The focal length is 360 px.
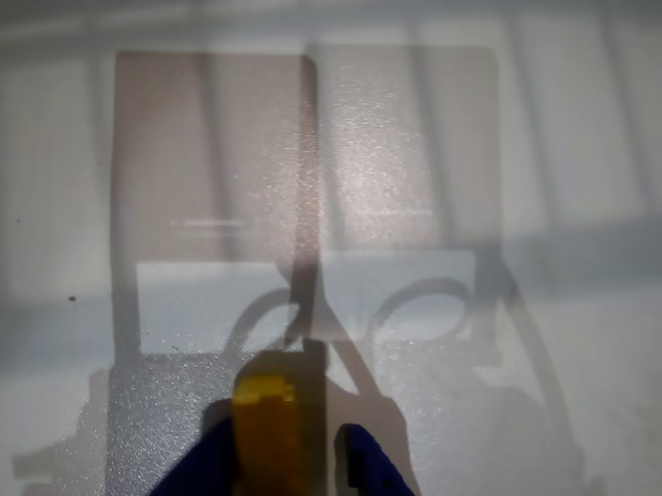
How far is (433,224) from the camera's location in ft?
0.404

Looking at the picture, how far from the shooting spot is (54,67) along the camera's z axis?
11.9cm

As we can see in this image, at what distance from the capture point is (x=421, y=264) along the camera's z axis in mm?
123

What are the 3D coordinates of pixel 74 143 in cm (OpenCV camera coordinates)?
(-8.4, -3.6, 11.8)

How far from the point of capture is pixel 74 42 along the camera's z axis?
4.72 inches

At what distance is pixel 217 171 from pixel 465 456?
0.415ft

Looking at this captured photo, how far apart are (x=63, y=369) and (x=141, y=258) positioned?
0.141 ft

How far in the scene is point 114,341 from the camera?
0.117m

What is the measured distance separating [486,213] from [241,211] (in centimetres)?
8.4

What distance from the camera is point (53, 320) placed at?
116mm

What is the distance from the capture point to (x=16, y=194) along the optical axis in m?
0.117

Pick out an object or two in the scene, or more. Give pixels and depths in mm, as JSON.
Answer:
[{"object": "yellow lego brick", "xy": [267, 424], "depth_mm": 102}, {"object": "white table", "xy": [600, 341], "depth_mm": 125}]

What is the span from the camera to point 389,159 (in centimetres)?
12.3

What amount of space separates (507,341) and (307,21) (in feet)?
0.424

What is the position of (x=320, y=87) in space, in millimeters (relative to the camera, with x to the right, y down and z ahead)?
(-3, -57, 123)
